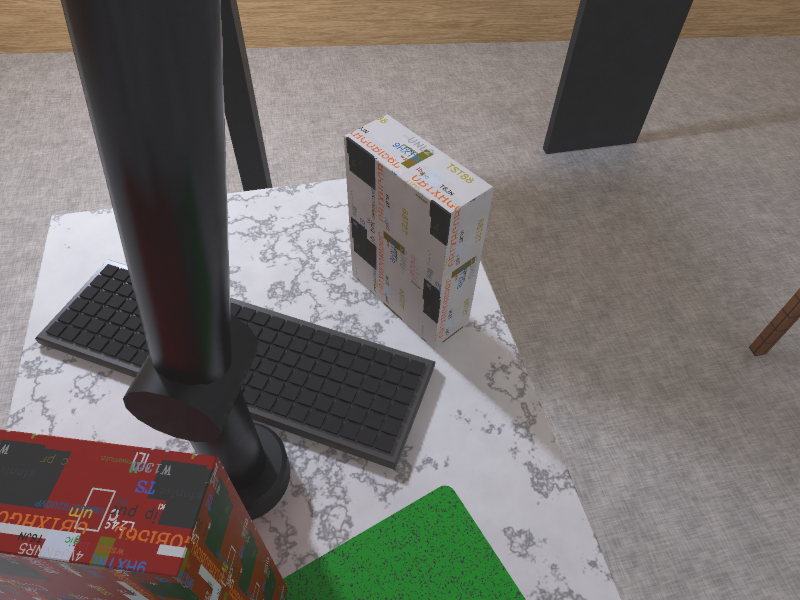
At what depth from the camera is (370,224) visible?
63.4cm

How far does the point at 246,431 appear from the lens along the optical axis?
0.480 m

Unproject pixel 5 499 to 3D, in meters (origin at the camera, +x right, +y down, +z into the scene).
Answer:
(-0.190, 0.096, 0.282)

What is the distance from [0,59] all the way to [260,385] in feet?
8.815

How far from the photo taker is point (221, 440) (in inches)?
18.00

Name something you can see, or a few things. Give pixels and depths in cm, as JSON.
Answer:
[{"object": "box", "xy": [415, 227], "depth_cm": 56.6}]

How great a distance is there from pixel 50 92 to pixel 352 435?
7.978 ft

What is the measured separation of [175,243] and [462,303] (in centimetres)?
41.6

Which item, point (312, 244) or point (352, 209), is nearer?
point (352, 209)

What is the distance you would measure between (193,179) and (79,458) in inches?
6.23

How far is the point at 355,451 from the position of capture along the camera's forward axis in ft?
1.916

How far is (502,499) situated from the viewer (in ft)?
1.868

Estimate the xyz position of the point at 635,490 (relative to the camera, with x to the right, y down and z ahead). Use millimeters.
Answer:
(555, 449, 1379)

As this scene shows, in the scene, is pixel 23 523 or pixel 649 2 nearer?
pixel 23 523

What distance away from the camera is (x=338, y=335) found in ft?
2.197

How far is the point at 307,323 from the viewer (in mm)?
679

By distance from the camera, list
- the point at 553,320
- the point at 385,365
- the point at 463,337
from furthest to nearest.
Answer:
the point at 553,320
the point at 463,337
the point at 385,365

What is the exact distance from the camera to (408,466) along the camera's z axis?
58.8 cm
